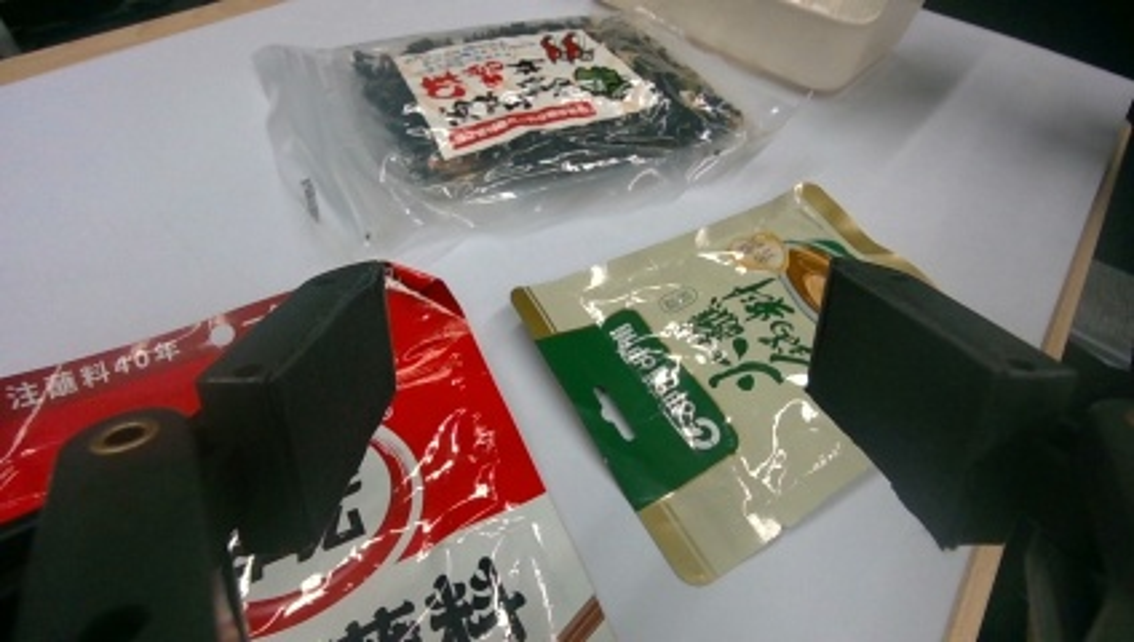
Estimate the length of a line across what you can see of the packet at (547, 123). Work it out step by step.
Actual span ≈ 31.1 cm
Endpoints: (277, 151), (785, 100)
Apparent span = √((785 − 277)² + (151 − 100)²) = 511 px
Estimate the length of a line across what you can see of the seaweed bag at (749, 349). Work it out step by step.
Actual span ≈ 12.8 cm
Endpoints: (683, 236), (835, 494)
Apparent span = √((835 − 683)² + (494 − 236)²) = 299 px
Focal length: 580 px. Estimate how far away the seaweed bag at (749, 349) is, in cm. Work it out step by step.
Distance from the camera = focal length × actual span / apparent span = 580 × 12.8 / 299 = 24.8 cm
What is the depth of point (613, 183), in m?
0.296
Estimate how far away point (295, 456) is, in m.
0.073
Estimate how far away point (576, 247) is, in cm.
27.7
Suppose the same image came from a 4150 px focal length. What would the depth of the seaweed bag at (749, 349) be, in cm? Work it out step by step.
Distance from the camera = focal length × actual span / apparent span = 4150 × 12.8 / 299 = 177.7 cm
